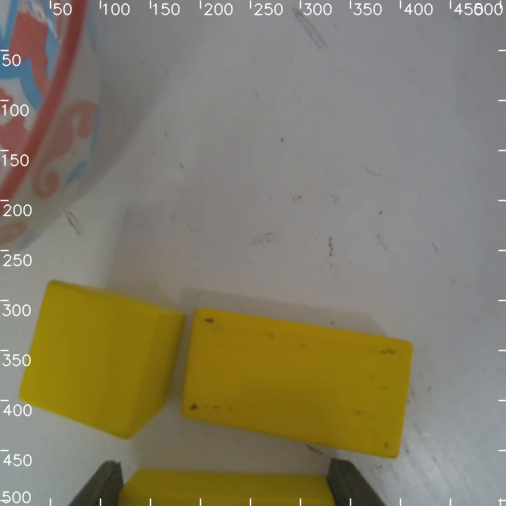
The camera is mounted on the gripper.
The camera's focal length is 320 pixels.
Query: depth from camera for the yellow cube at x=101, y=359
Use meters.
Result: 0.076 m
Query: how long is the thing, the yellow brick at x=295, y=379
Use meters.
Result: 0.057 m
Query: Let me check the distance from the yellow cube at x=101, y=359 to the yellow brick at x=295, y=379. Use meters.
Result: 0.049 m
